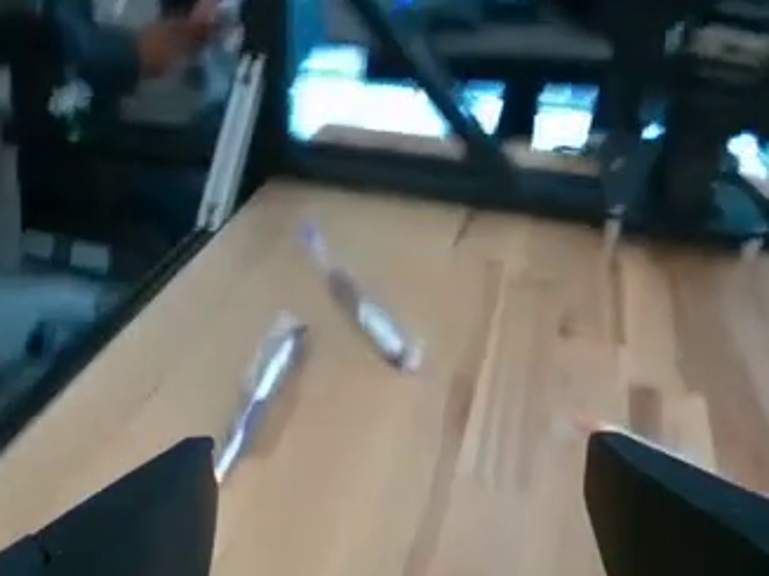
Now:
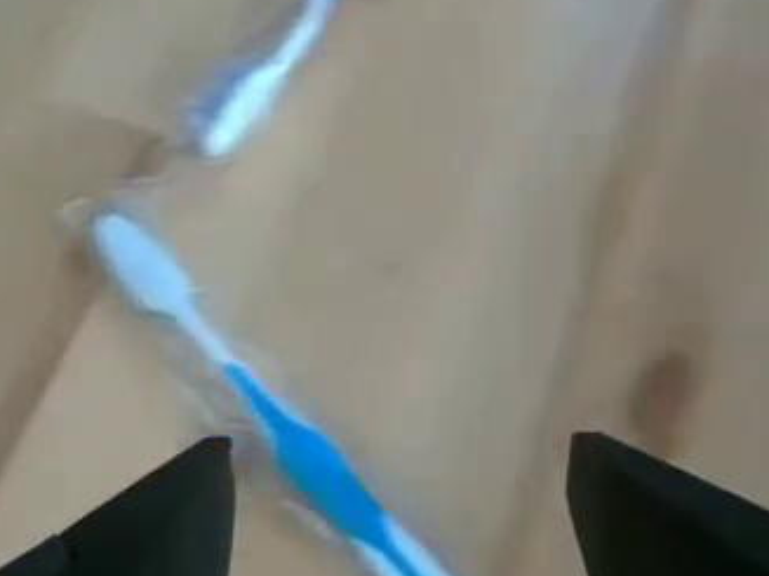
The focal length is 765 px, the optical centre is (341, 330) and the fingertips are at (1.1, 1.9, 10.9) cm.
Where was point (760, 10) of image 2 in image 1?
[498, 442]
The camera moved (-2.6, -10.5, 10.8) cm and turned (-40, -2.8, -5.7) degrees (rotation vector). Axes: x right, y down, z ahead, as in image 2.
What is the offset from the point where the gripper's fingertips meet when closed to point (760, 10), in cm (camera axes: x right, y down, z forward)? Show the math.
In image 1: (498, 442)
Lens distortion: small
With the camera's turn undone = (498, 442) rotated by (40, 2.8, 5.7) degrees = (583, -121)
Shift in x = 583 − 760 = -177 px
Pixels from centre = 583 − 341 = 242 px
Depth = (focal length × move right − pixels from centre × move ahead) / shift = (765 × (-2.6) − 242 × 10.8) / (-177) = (-1989 − 2613.6) / (-177) = -4602.6 / (-177) = 26.0 cm
Right of the camera ≈ 14.4 cm
Down from the camera ≈ -11.0 cm
Offset = (right, down, depth) − fingertips = (14.4, -11.0, 26.0) − (1.1, 1.9, 10.9) = (13.3, -12.9, 15.1) cm
Between the fingers? no
